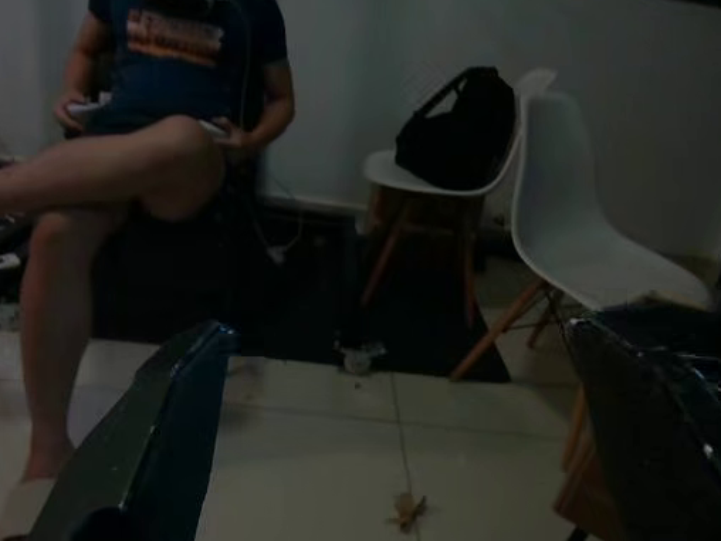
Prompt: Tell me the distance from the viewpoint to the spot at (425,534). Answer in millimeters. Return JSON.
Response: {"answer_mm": 1025}

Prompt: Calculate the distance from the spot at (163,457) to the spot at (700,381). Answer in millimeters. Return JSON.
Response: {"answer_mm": 75}

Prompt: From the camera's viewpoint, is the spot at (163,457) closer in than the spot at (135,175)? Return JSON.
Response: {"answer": true}

